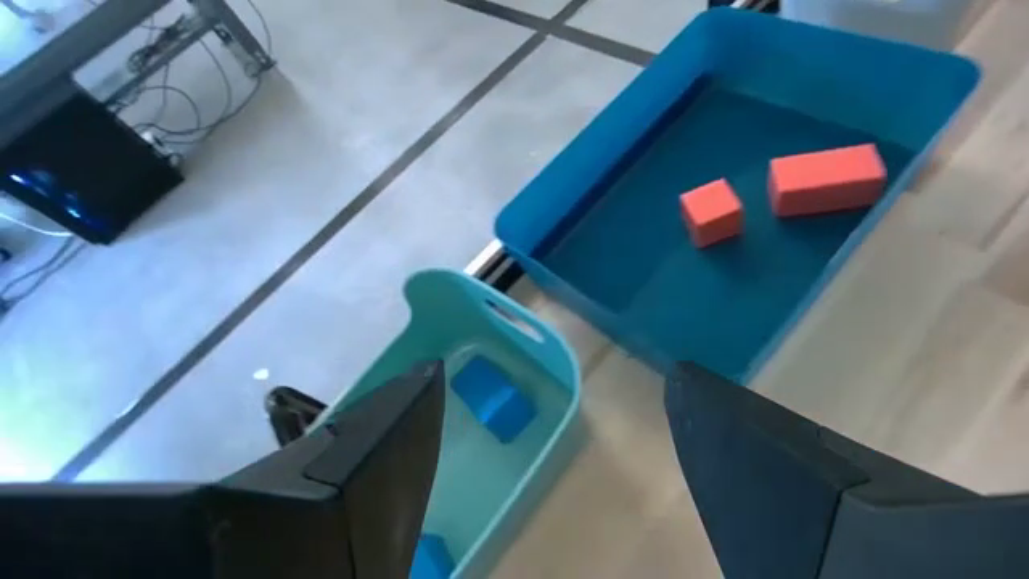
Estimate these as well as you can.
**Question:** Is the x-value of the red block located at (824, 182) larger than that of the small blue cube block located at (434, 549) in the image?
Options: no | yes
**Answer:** yes

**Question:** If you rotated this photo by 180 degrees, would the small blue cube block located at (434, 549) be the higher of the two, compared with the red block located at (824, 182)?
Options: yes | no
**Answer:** yes

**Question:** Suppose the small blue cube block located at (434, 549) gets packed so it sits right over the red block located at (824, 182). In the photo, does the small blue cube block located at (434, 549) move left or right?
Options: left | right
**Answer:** right

